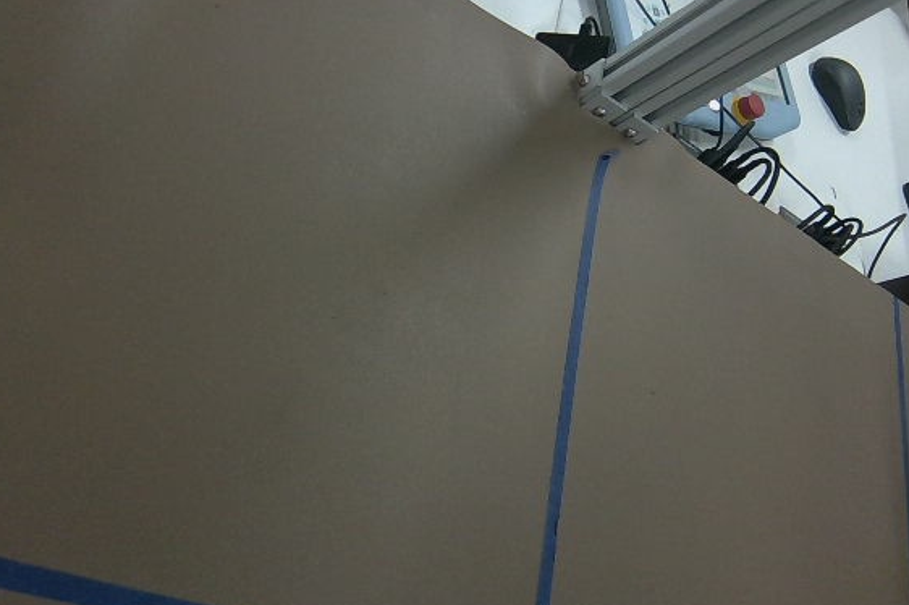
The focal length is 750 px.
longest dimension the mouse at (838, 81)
100 millimetres.

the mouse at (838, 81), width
59 millimetres.

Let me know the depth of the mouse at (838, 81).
1010 millimetres.

